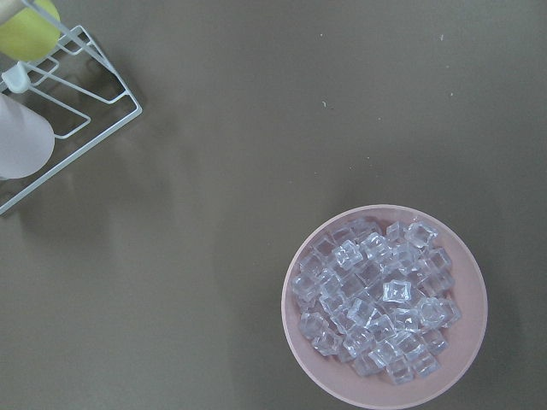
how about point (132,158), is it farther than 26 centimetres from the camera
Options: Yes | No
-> Yes
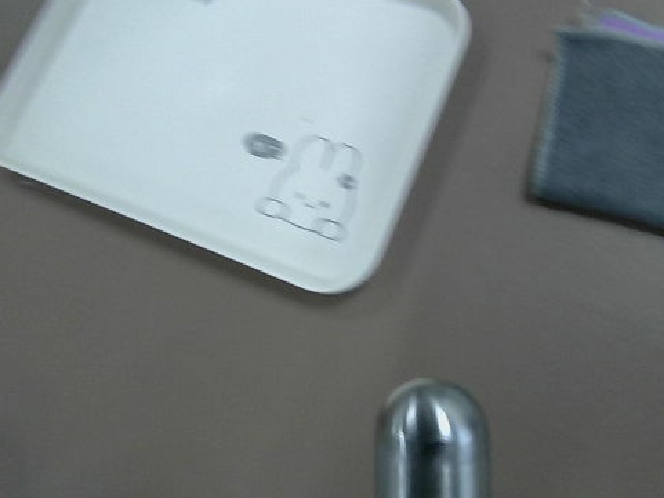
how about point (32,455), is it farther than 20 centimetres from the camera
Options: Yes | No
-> Yes
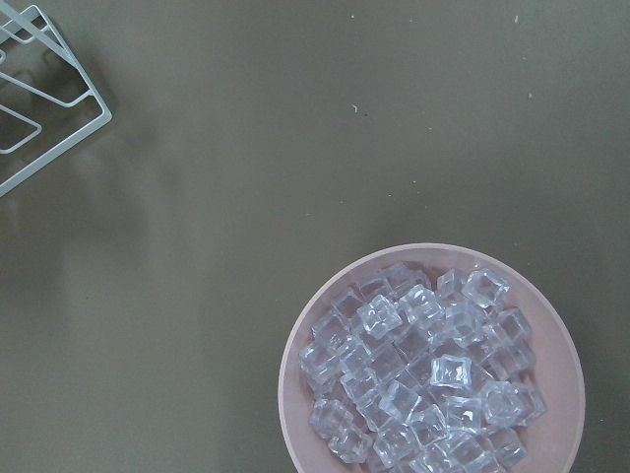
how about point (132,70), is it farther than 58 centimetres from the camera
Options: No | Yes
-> No
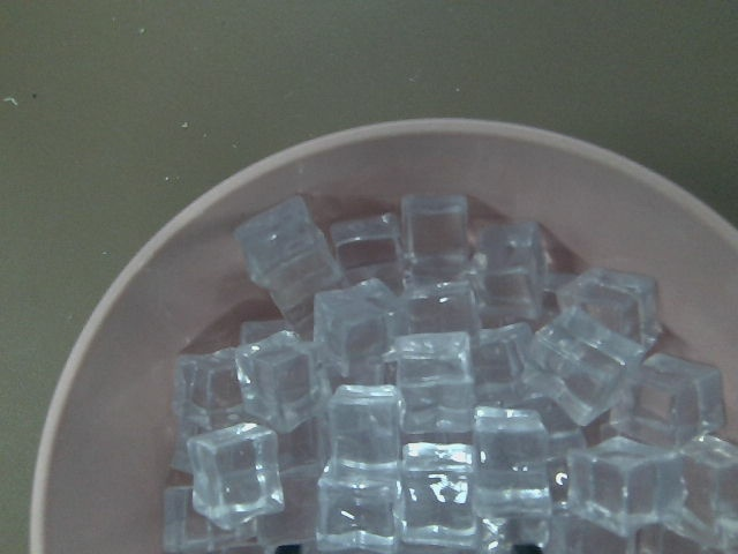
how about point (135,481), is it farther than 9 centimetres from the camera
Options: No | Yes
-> Yes
